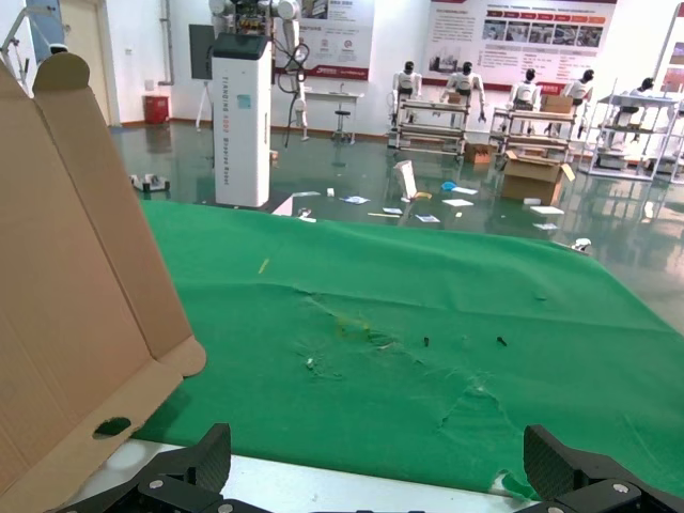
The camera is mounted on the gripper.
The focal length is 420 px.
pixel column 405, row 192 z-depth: 3.9 m
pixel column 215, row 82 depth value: 2.2 m
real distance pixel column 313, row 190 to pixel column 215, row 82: 1.8 m
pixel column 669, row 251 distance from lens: 3.1 m
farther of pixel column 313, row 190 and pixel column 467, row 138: Pixel column 467, row 138
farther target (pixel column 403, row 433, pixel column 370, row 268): Pixel column 370, row 268
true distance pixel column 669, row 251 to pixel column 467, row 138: 3.2 m
